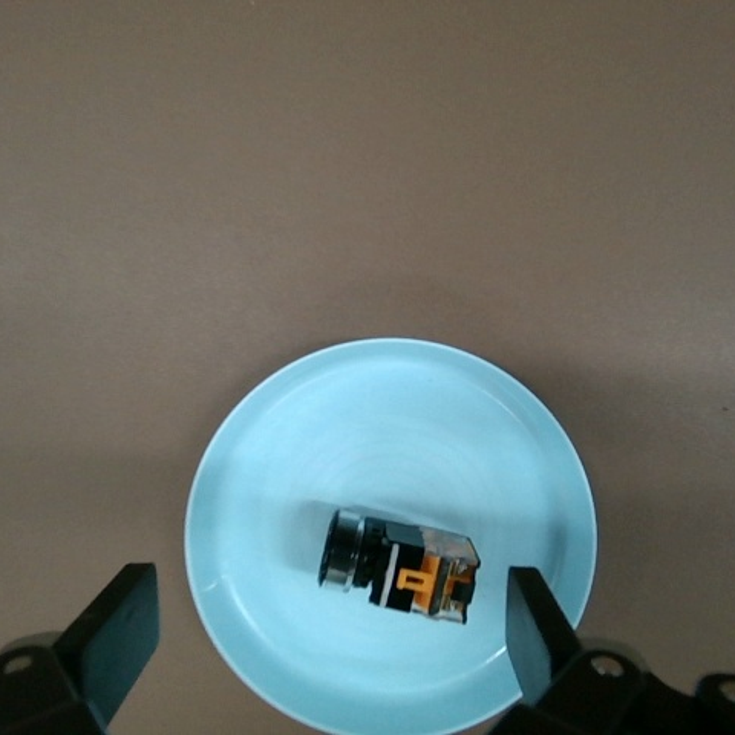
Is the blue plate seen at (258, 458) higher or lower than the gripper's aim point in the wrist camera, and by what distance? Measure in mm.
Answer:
12 mm up
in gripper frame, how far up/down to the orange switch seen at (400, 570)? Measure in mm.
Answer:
28 mm down
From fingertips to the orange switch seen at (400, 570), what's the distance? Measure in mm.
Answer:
91 mm
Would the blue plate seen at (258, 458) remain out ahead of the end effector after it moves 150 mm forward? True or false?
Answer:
false
